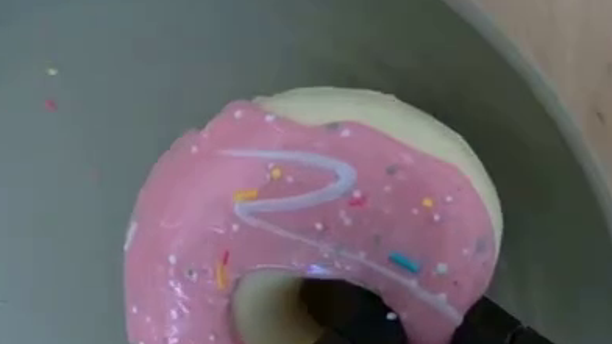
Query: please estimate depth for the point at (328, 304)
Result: 98 mm.
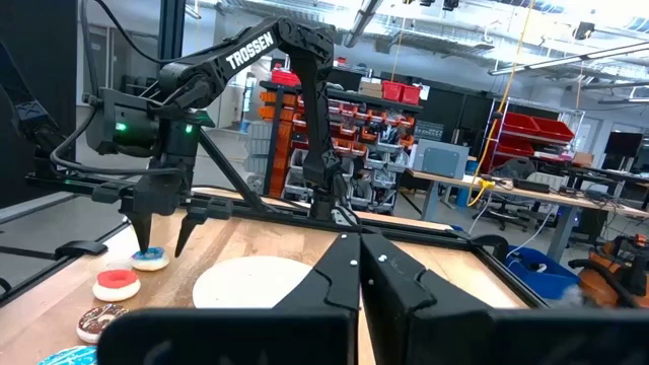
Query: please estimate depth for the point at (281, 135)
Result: 2370 mm.
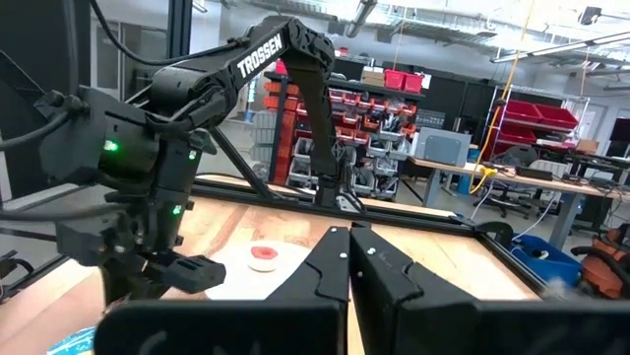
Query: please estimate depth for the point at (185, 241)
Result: 519 mm.
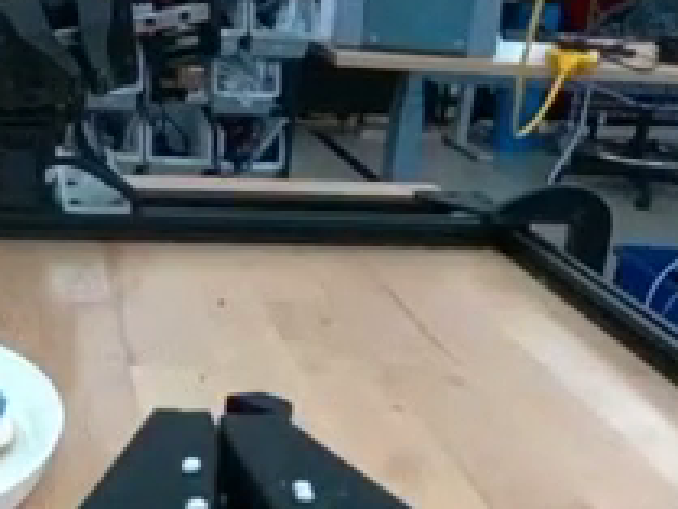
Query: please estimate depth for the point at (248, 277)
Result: 698 mm.
